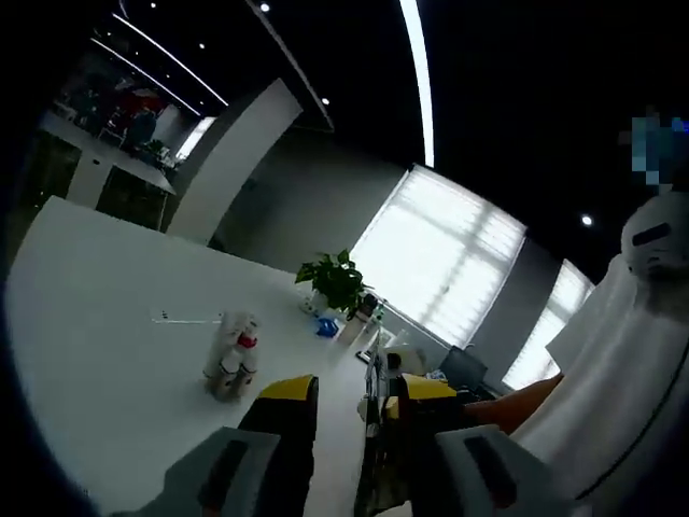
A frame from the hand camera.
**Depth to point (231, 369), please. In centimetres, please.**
32 cm.

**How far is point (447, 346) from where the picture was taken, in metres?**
2.29 m.

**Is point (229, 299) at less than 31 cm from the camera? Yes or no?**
No.

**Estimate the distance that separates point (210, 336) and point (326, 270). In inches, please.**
29 in.

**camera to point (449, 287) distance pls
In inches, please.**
96 in.

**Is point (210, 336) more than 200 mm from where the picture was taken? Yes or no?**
Yes.

